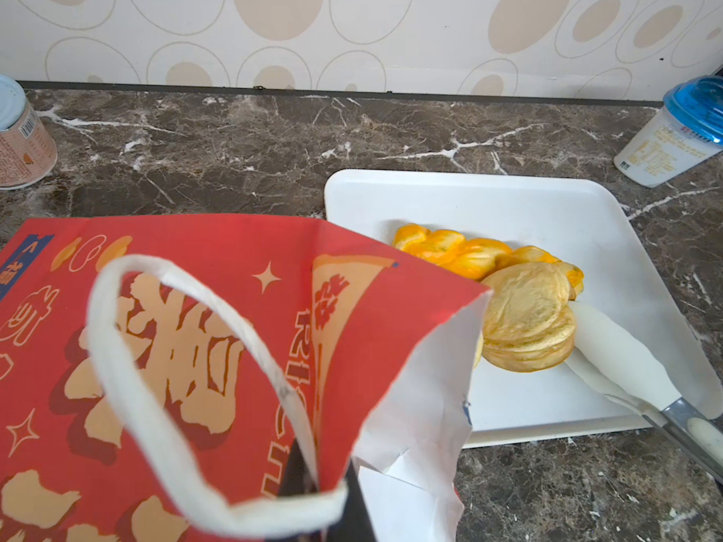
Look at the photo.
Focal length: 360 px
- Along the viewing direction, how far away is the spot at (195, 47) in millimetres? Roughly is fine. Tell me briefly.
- Maybe 403 millimeters.
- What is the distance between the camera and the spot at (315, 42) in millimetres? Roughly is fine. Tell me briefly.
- It's about 442 millimeters away.
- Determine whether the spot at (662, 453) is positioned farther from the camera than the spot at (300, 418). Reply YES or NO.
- YES
